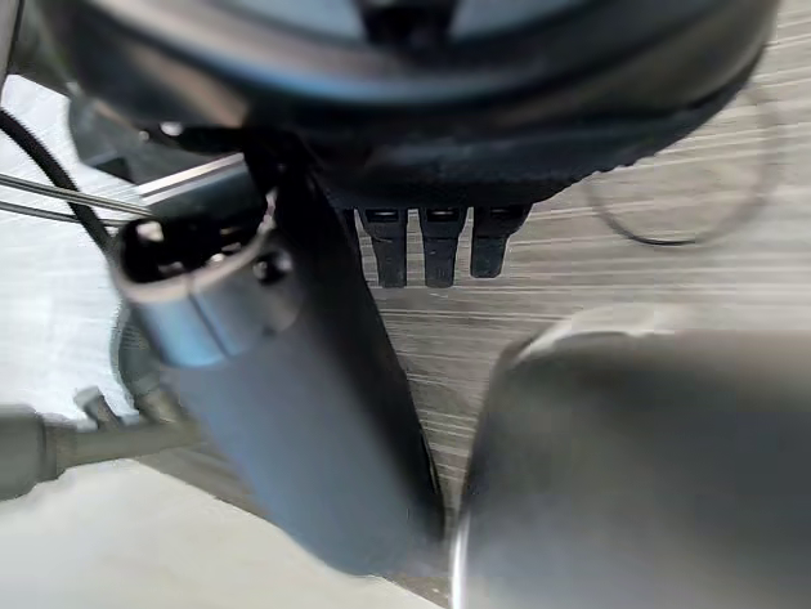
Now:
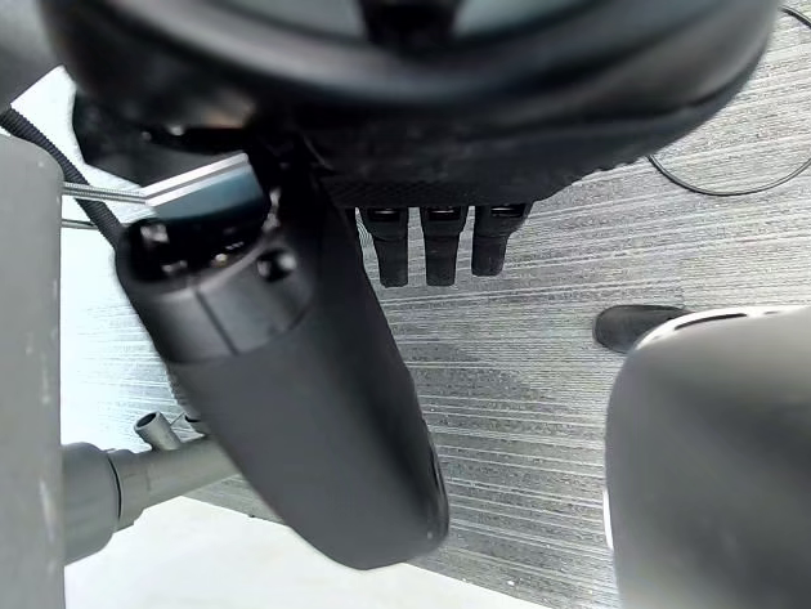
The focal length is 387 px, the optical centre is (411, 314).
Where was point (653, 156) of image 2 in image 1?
[601, 199]
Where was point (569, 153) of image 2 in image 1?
on the gripper
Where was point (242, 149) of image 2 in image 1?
on the gripper
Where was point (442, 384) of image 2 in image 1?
hidden
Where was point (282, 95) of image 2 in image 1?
on the gripper
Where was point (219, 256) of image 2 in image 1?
on the gripper
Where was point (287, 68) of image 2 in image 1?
on the gripper
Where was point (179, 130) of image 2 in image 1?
on the gripper
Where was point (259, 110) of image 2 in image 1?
on the gripper
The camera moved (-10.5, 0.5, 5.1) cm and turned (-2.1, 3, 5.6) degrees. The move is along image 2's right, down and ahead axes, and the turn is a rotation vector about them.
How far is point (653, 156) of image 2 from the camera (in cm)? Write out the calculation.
In image 1: (601, 199)
Lens distortion: small
With the camera's turn undone = (601, 199) rotated by (2.1, -3, -5.6) degrees = (566, 169)
Disparity in x = 566 − 653 = -87 px
Pixels from centre = 566 − 411 = 155 px
Depth = (focal length × move right − pixels from centre × move ahead) / disparity = (387 × (-10.5) − 155 × 5.1) / (-87) = (-4063.5 − 790.5) / (-87) = -4854 / (-87) = 55.8 cm
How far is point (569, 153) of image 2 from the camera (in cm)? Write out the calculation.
In image 1: it moves with the camera, so can't triangulate
Depth ≈ 5.8 cm
